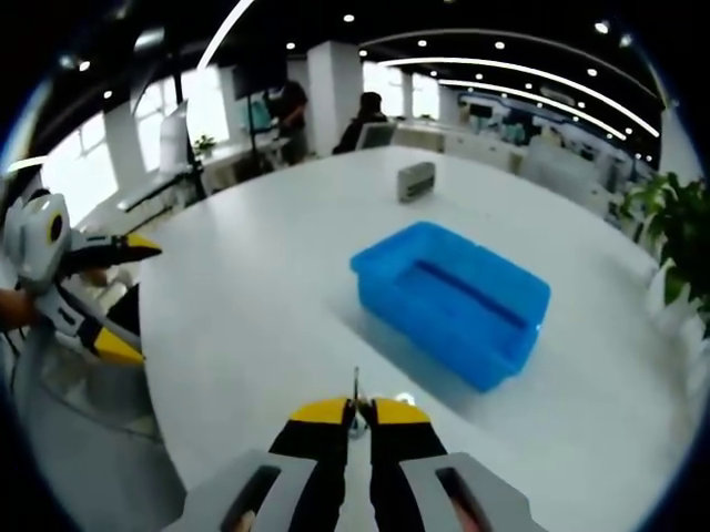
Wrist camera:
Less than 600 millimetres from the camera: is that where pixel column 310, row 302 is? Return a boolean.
true

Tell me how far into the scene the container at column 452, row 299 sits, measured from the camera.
Maybe 23.9 centimetres.

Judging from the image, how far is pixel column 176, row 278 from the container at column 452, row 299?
39.6 centimetres

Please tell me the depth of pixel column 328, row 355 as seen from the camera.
About 19.9 centimetres from the camera.

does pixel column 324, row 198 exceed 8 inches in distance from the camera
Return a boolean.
true

